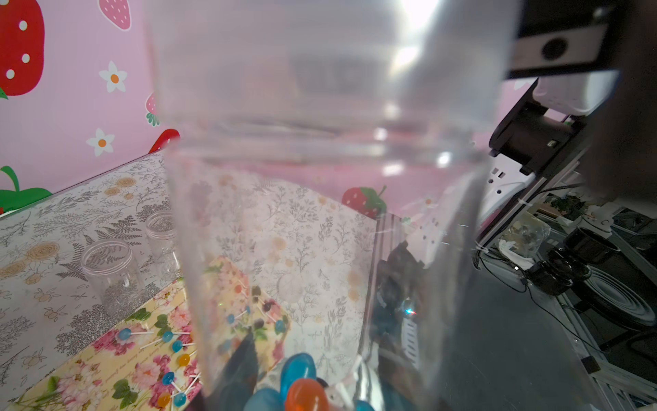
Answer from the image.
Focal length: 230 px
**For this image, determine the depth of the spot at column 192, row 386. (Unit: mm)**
319 millimetres

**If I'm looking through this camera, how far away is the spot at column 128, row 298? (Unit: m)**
0.386 metres

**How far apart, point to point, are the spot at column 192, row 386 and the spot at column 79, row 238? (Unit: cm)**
35.8 centimetres

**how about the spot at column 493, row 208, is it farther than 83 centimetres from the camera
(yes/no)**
no

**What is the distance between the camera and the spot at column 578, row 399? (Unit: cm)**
44.9 centimetres

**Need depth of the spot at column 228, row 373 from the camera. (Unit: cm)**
31.4 centimetres

